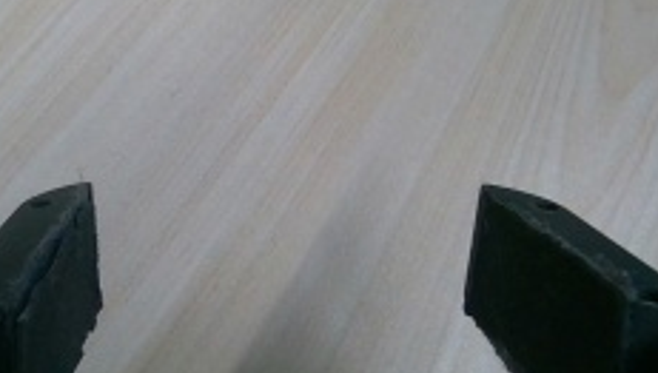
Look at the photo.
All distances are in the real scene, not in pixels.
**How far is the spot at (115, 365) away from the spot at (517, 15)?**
Somewhere around 15 cm.

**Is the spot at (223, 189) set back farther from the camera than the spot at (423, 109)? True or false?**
False

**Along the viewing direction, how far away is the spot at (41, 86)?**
I'd estimate 15 cm.

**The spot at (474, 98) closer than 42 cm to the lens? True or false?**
True

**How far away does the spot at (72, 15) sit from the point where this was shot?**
It's roughly 16 cm from the lens.

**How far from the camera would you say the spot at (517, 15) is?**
About 19 cm from the camera.

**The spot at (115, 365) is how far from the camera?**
Close to 12 cm.

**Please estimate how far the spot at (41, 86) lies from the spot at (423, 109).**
approx 10 cm

